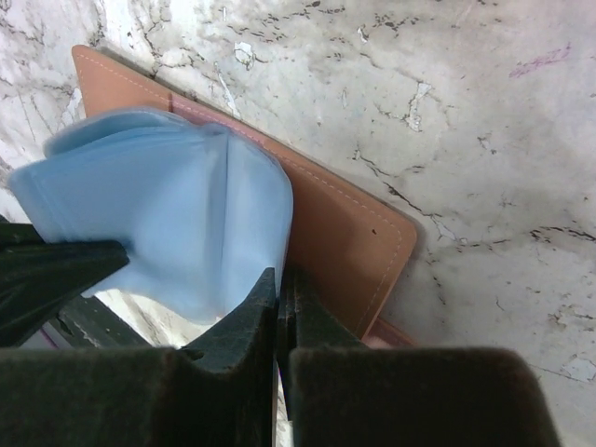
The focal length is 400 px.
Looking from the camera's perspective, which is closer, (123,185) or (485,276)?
(485,276)

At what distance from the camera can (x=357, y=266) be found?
0.13 meters

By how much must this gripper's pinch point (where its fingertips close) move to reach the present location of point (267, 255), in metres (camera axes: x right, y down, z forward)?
(-0.006, -0.008, -0.001)

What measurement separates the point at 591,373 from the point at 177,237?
14.4 cm

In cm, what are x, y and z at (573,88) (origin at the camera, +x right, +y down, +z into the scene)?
(5.5, -2.7, 7.9)

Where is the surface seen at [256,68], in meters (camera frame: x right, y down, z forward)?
(-0.013, -0.048, 0.126)

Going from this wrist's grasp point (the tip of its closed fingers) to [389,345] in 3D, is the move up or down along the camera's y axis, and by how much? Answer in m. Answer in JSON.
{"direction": "down", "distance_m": 0.023}

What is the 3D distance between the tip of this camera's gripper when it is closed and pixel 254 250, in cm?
1.5

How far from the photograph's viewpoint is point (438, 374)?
0.106ft

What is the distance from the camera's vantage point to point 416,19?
0.09 m

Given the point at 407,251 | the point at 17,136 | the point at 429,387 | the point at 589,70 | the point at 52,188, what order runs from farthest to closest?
the point at 17,136, the point at 52,188, the point at 407,251, the point at 589,70, the point at 429,387

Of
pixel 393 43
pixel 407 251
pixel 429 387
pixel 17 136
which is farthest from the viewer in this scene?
pixel 17 136

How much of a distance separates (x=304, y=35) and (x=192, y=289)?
4.52 inches

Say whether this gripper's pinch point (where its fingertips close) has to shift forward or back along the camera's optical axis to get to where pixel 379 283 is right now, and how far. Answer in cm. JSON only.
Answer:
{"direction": "back", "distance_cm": 2.1}

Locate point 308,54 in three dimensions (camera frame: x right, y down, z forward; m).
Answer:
(0.003, -0.047, 0.113)

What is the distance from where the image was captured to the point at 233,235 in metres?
0.15

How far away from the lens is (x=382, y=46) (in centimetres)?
9.9

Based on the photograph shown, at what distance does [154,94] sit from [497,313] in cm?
14.3

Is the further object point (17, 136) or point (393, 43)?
point (17, 136)

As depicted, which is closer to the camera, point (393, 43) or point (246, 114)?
point (393, 43)

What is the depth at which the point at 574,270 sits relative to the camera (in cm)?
9.3

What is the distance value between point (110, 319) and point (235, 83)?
0.26m

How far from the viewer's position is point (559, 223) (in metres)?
0.09

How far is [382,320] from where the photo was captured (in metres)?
0.14

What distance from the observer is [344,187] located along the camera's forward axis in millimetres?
123

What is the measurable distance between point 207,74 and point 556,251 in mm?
119

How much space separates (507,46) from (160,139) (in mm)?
109
